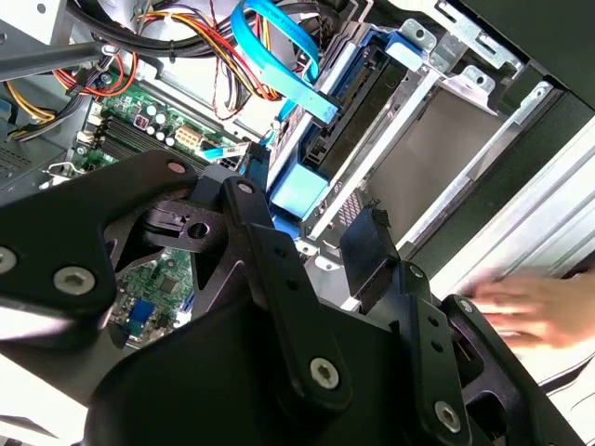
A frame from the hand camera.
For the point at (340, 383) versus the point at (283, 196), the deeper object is the point at (283, 196).
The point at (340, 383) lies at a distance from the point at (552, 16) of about 0.165 m.
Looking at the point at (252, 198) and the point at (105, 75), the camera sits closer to the point at (252, 198).
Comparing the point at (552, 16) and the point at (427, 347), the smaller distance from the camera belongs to the point at (427, 347).
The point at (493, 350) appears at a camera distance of 0.101 m.
